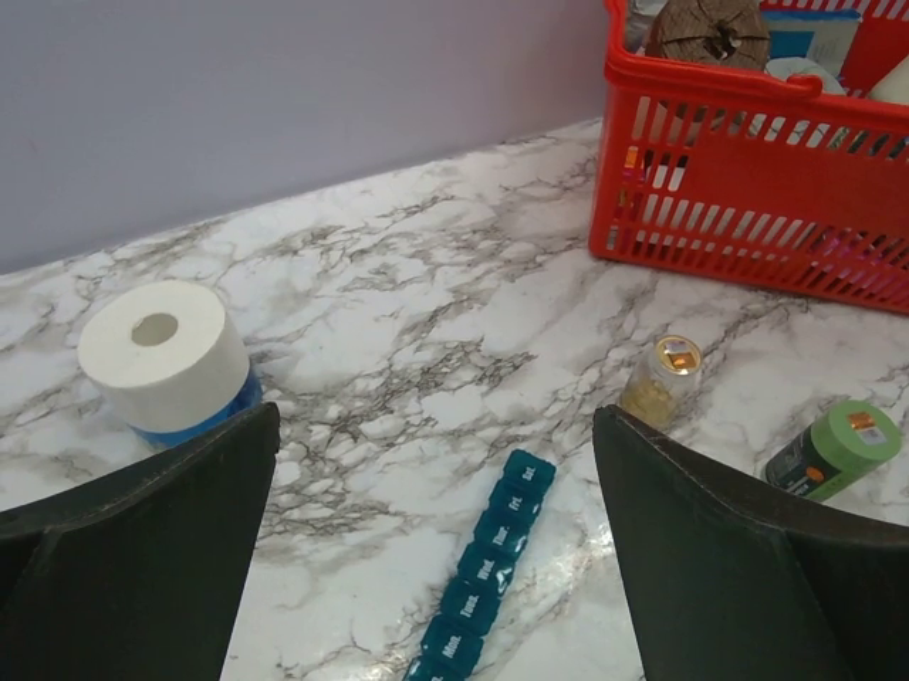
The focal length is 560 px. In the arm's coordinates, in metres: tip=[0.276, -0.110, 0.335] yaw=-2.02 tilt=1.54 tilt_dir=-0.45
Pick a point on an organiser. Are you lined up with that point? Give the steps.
Organiser: at (487, 568)
Spot straight below the gripper: (433, 638)
Error right in the picture ~ 0.038 m
Error up in the picture ~ 0.047 m
Picture right, in the arm's axes = (cos(yaw), sin(yaw)) = (cos(-2.02), sin(-2.02)) = (-0.434, -0.901)
Picture up, in the arm's axes = (-sin(yaw), cos(yaw)) = (0.901, -0.434)
Move = error right * picture right + error up * picture up = 0.038 * (-0.434, -0.901) + 0.047 * (0.901, -0.434) = (0.026, -0.055) m
New position = tip + move = (0.276, -0.110) + (0.026, -0.055) = (0.302, -0.165) m
Distance to move = sqrt(0.026**2 + (-0.055)**2) = 0.061 m
Lined up (within 0.02 m)? 0.061 >= 0.02, so no
